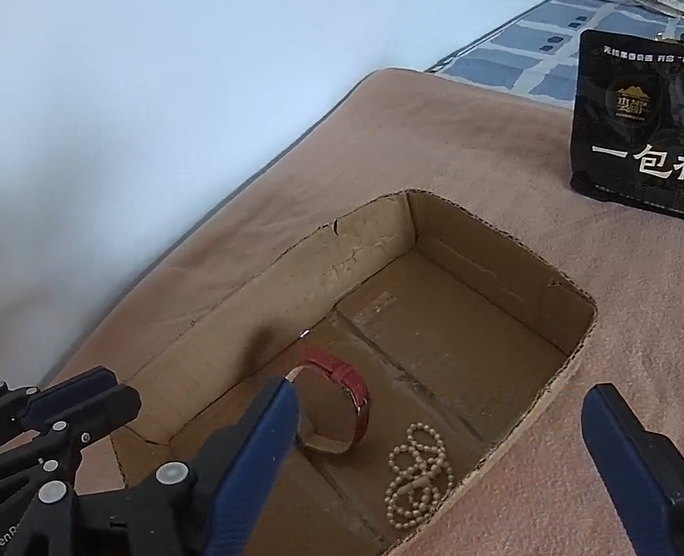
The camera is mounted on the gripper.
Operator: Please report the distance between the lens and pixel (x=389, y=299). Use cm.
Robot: ~32.1 cm
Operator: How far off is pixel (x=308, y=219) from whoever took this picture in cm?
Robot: ~41.3 cm
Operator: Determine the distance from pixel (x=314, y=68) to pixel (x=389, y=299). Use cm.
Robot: ~31.4 cm
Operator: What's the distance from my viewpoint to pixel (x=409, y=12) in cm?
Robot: ~55.1 cm
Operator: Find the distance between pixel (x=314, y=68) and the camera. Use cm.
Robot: ~48.8 cm
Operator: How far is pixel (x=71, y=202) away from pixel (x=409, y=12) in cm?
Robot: ~49.0 cm
